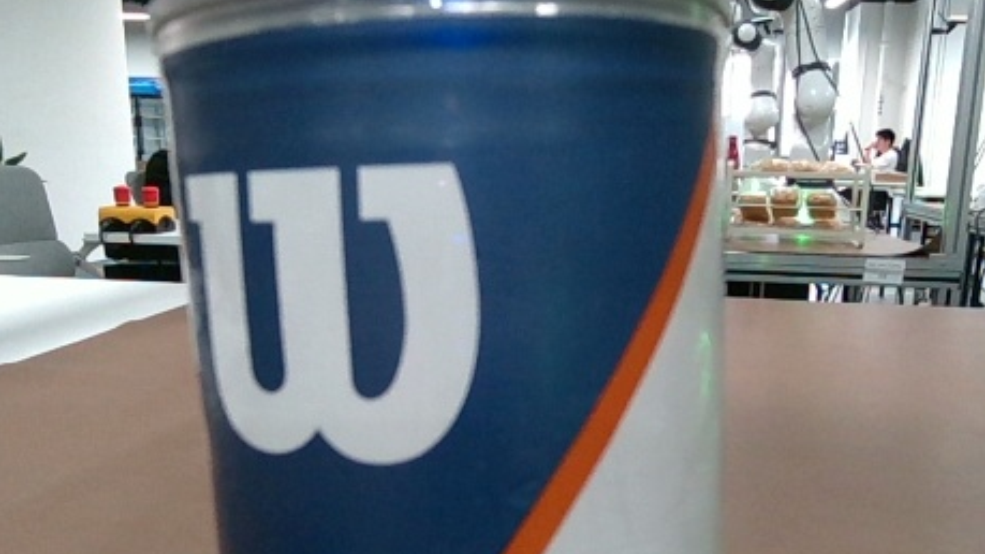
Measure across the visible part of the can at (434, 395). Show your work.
Actual span ~ 6.0 cm
Edge pixels: (204, 395), (719, 395)
Apparent span = 719 - 204 = 515 px
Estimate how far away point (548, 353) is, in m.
0.086
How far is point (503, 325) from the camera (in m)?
0.084
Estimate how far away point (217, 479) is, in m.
0.101
